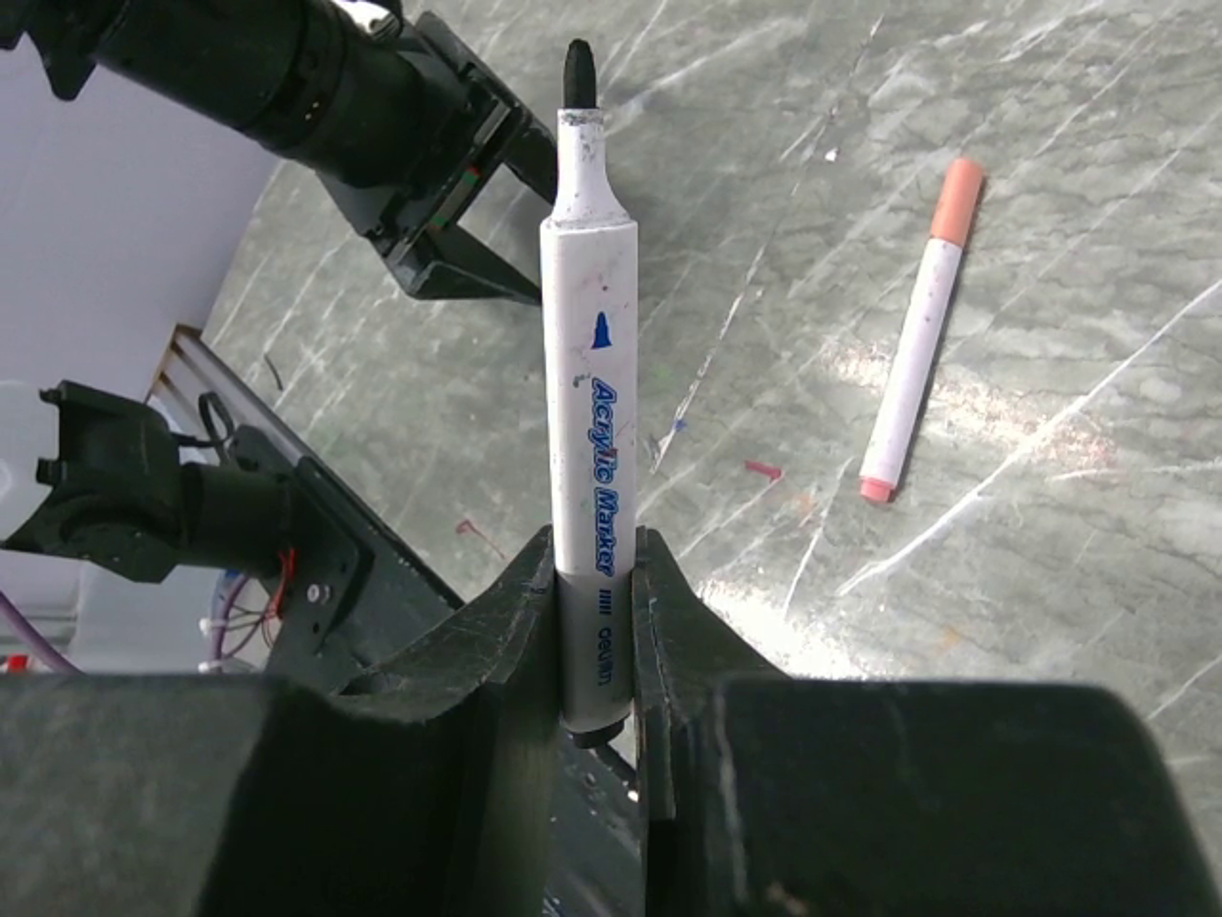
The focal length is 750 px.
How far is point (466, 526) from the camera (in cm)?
38.8
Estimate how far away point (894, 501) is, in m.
0.258
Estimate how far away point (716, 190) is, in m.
0.334
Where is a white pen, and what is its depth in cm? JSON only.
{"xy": [587, 237], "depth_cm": 9.5}
